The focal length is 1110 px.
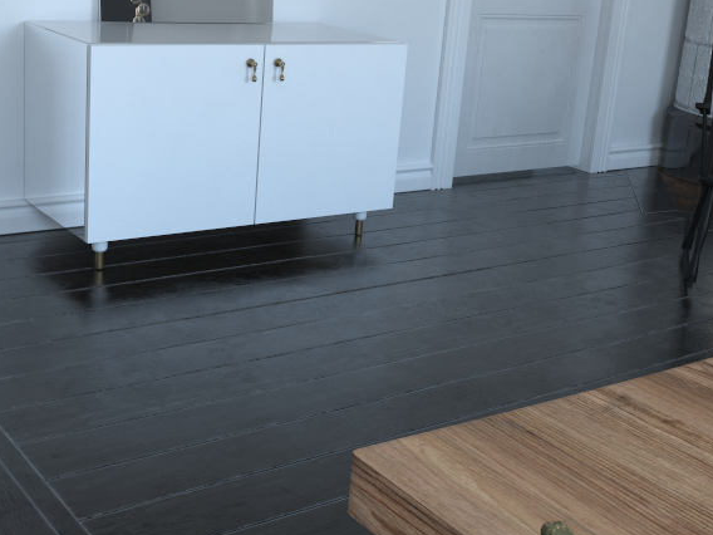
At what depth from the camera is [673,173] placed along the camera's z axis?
560cm

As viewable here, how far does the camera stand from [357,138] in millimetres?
3918

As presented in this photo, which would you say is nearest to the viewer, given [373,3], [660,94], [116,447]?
[116,447]

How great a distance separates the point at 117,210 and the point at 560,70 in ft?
8.73

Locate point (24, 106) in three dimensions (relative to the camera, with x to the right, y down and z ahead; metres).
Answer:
(-1.13, -0.55, 3.73)

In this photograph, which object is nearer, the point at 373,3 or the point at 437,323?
the point at 437,323

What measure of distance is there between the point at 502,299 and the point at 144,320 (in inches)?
45.9

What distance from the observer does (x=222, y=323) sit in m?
3.21

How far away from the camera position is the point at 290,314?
3321 mm

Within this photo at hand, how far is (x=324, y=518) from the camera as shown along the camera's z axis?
2.25 metres

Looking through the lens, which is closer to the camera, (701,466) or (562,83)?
(701,466)

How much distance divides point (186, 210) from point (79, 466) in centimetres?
137

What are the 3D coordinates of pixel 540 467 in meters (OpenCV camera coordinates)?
(0.17, 0.18, 1.00)

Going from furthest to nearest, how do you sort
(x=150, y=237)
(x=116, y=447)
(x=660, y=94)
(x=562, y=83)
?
(x=660, y=94) → (x=562, y=83) → (x=150, y=237) → (x=116, y=447)

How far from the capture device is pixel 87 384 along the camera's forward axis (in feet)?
9.01

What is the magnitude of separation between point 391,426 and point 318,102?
4.82ft

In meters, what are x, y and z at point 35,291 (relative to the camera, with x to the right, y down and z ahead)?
(-0.96, 0.07, 3.32)

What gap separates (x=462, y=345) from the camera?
3195mm

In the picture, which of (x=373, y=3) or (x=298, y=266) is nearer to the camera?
(x=298, y=266)

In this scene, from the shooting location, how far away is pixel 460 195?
488 cm

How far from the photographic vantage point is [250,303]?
3.38 metres

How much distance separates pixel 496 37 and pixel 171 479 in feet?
10.5

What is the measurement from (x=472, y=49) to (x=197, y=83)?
1.83 meters
